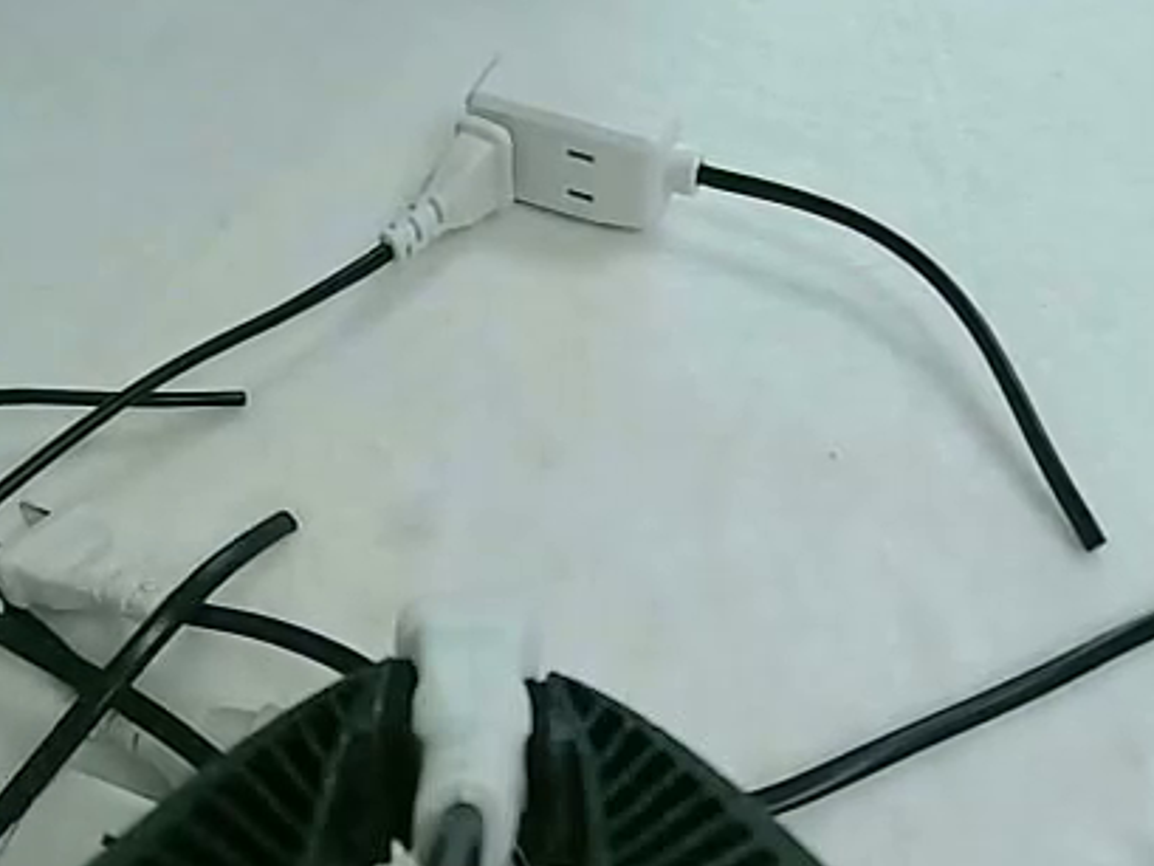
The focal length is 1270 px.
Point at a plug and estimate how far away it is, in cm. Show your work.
Pixel: (608, 167)
Edges: (508, 138), (696, 173)
Span in pixels = √((696 - 508)² + (173 - 138)²) = 191 px
Physical span ≈ 4.3 cm
Depth = focal length × physical span / span in pixels = 1270 × 4.3 / 191 = 28.6 cm
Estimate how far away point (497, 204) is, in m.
0.29
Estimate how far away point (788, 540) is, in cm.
25.8
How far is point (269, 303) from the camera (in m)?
0.30
